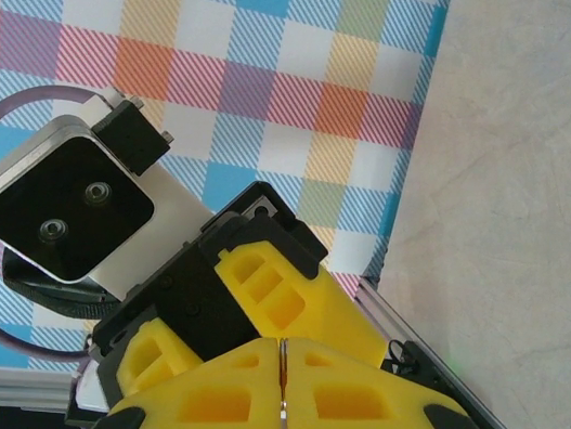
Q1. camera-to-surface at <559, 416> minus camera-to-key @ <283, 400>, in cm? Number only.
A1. 33.7

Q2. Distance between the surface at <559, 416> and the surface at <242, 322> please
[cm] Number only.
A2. 38.9

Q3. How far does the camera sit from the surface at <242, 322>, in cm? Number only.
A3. 17.2

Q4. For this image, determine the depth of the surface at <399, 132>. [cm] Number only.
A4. 80.0

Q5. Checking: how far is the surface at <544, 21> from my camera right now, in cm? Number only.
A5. 48.6

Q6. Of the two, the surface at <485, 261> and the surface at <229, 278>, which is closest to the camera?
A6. surface at <229, 278>

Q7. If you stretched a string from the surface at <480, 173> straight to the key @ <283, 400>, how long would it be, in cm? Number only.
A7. 55.7

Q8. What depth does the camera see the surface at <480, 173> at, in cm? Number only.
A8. 55.8

